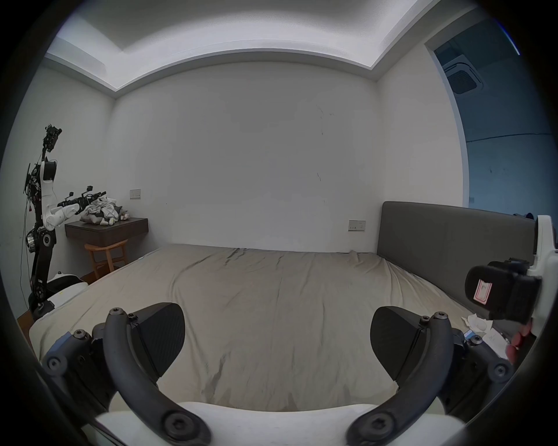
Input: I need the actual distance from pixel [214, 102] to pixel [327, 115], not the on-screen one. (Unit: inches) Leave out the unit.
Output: 40.5
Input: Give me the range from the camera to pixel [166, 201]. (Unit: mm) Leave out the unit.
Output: 1292
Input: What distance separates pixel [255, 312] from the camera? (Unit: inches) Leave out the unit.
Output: 23.8
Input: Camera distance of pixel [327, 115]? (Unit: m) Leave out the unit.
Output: 1.230
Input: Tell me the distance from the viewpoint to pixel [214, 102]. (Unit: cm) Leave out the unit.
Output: 116.6
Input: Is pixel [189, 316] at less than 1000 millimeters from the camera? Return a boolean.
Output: True
